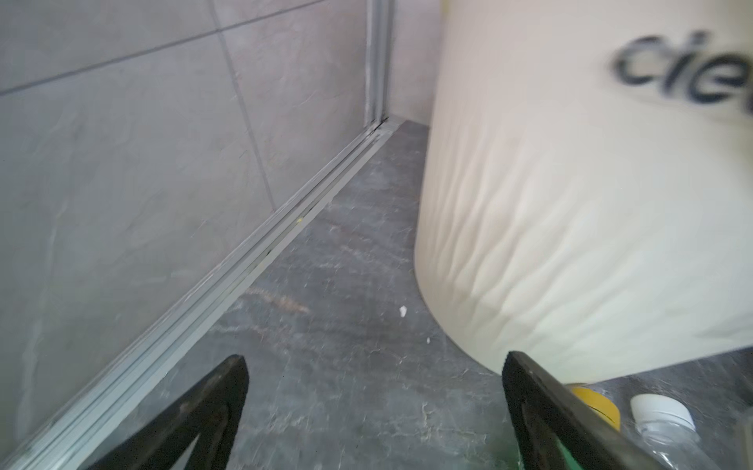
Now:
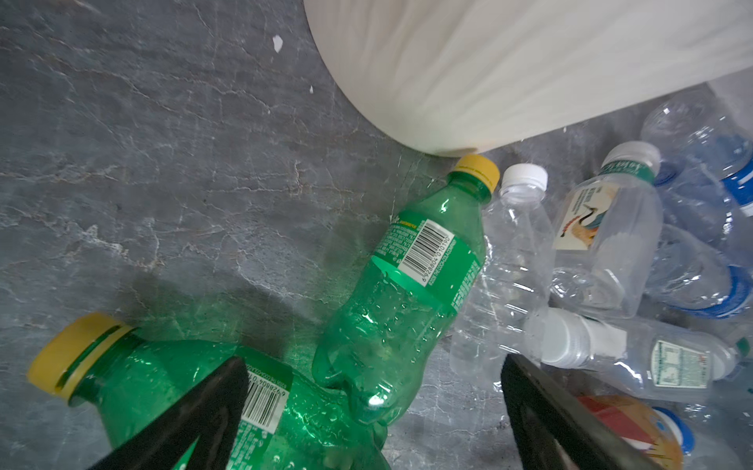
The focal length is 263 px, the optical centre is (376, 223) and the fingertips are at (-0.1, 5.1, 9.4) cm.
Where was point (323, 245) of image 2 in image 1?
out of view
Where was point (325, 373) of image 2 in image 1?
out of view
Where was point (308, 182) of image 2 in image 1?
[435, 424]
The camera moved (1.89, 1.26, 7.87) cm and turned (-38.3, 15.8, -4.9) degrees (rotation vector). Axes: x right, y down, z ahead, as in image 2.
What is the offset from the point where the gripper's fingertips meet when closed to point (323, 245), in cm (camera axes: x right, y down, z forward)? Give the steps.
Same point in image 1: out of view, so can't triangulate
Estimated depth: about 17.9 cm
Right of the camera = (x - centre x) * depth / focal length = (323 - 376) * 17.9 / 263 = -3.6 cm
Down from the camera = (y - centre y) * depth / focal length = (245 - 223) * 17.9 / 263 = 1.5 cm
From the fingertips = (right, down, depth) - fingertips = (-3.6, 1.5, 17.9) - (-0.1, 5.1, 9.4) = (-3.5, -3.6, 8.5) cm
Between the fingers? no
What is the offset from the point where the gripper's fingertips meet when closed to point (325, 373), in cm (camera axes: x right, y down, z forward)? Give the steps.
Same point in image 1: out of view, so can't triangulate
Estimated depth: about 14.0 cm
Right of the camera: about -2.7 cm
Down from the camera: about 7.5 cm
From the fingertips = (right, down, depth) - fingertips = (-2.7, 7.5, 14.0) - (-0.1, 5.1, 9.4) = (-2.6, 2.4, 4.6) cm
Between the fingers? no
